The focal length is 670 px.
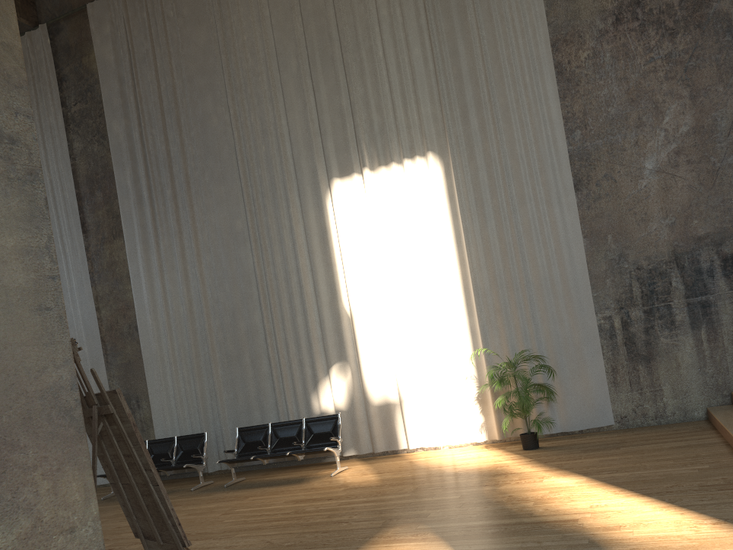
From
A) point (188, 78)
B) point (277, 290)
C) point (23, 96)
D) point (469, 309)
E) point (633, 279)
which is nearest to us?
point (23, 96)

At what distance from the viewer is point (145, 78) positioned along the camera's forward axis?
484 inches

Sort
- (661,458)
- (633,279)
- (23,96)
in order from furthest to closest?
(633,279)
(661,458)
(23,96)

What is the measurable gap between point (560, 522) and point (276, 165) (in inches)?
309

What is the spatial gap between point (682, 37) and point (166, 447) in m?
9.64

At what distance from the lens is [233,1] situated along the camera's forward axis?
11685 mm

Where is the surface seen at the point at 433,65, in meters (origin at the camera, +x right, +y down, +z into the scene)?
(0.98, -3.05, 10.38)

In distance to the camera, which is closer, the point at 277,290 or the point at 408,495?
the point at 408,495

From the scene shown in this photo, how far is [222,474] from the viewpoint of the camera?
1136 cm

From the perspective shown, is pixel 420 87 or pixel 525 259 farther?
pixel 420 87

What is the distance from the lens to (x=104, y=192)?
1271 centimetres

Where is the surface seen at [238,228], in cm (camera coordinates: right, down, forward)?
(-214, -76, 1141)

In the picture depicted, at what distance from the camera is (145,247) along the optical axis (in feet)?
39.7

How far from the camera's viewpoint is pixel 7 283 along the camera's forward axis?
304 cm

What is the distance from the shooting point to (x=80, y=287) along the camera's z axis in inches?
496

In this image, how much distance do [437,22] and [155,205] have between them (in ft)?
18.3

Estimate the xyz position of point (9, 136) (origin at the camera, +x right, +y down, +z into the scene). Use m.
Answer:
(-1.67, -0.64, 3.27)

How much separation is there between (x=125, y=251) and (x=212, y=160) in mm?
2486

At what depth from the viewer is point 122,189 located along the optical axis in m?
12.4

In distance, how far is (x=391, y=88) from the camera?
34.6 ft

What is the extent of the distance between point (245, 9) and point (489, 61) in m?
4.20

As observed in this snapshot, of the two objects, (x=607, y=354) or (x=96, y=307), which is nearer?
(x=607, y=354)

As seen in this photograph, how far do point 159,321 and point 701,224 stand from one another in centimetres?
879
